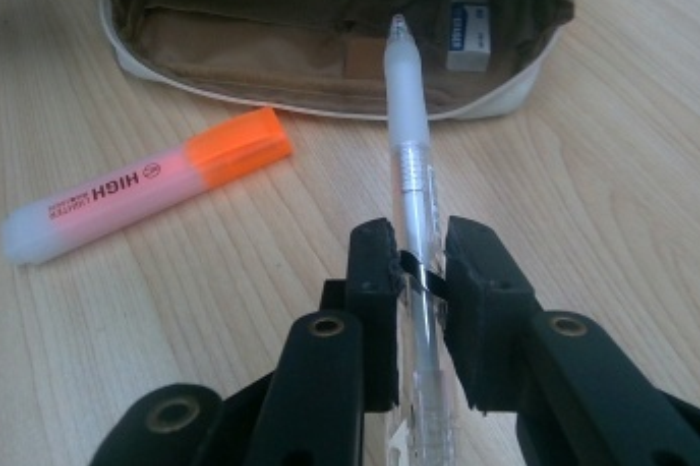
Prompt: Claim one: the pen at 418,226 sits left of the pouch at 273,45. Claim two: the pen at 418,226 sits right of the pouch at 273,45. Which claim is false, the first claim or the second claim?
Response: the first claim

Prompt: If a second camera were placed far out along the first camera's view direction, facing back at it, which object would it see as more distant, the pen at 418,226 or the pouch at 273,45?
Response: the pen

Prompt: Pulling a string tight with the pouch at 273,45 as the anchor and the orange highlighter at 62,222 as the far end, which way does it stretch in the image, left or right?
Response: left

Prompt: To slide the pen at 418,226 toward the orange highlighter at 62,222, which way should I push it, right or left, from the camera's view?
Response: left

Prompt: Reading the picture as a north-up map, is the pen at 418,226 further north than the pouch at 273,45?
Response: no

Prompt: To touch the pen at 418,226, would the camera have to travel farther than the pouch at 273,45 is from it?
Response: no

